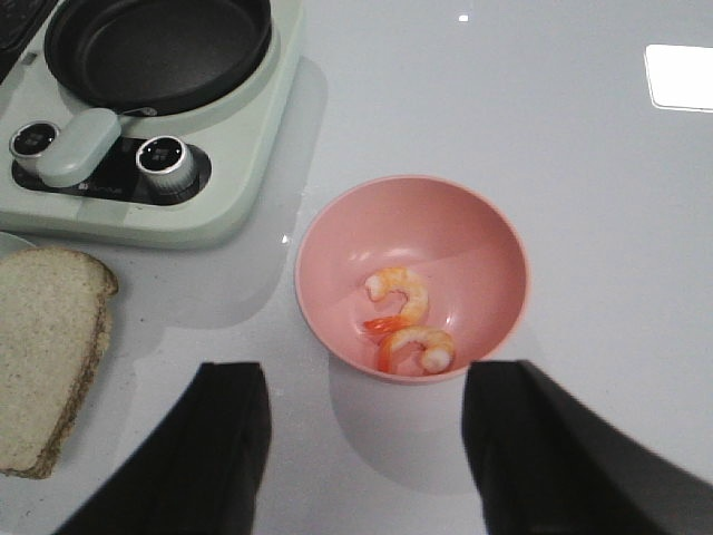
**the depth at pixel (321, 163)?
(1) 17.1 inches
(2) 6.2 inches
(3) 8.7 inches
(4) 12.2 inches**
1

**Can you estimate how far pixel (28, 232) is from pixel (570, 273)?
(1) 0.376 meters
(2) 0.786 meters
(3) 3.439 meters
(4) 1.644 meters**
1

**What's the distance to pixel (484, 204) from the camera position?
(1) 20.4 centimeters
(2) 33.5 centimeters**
2

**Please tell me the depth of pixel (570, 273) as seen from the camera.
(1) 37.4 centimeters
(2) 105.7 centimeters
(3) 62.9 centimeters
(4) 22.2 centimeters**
1

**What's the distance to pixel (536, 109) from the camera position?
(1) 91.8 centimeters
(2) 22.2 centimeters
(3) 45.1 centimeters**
3

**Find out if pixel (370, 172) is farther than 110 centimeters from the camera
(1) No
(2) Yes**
1

